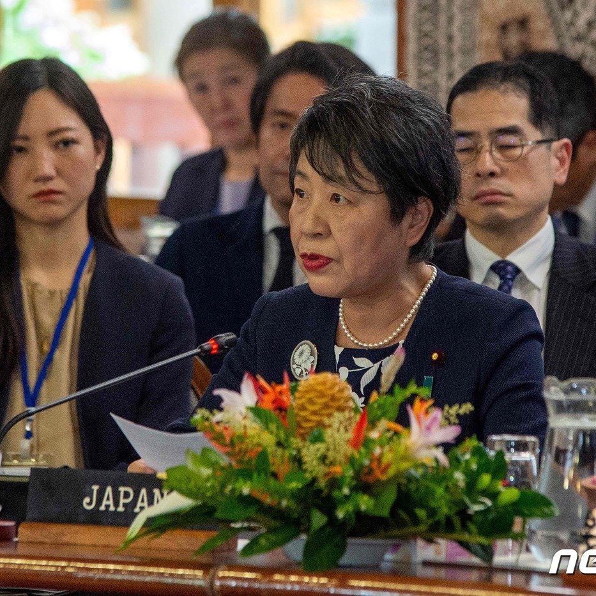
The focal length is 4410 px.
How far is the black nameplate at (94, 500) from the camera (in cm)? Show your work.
Edges: (28, 489), (163, 496)
Physical size ≈ 14.4 cm
Size in the image = √((163 − 28)² + (496 − 489)²) = 135 px
Distance = focal length × physical size ÷ size in the image = 4410 × 14.4 ÷ 135 = 470.4 cm
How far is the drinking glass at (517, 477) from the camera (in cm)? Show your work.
Edges: (511, 434), (511, 563)
Physical size ≈ 13.6 cm
Size in the image = 563 − 434 = 129 px
Distance = focal length × physical size ÷ size in the image = 4410 × 13.6 ÷ 129 = 464.9 cm
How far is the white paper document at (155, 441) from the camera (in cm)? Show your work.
Edges: (118, 426), (212, 446)
Physical size ≈ 10.2 cm
Size in the image = √((212 − 118)² + (446 − 426)²) = 96 px
Distance = focal length × physical size ÷ size in the image = 4410 × 10.2 ÷ 96 = 468.6 cm
